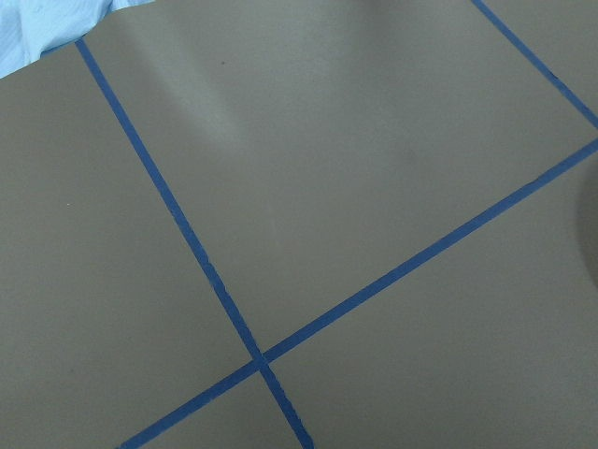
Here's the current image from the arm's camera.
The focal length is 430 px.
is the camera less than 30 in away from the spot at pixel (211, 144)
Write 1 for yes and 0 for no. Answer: 1
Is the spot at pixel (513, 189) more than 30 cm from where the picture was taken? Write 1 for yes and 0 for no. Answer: 1
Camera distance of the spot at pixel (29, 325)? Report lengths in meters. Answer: The spot at pixel (29, 325) sits about 0.387 m away.
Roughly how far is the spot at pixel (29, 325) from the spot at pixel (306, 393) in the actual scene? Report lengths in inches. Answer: Just about 10.0 in.
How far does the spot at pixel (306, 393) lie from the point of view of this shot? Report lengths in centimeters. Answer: It's 36.5 cm away.
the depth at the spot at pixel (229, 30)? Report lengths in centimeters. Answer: It's about 47.6 cm away.
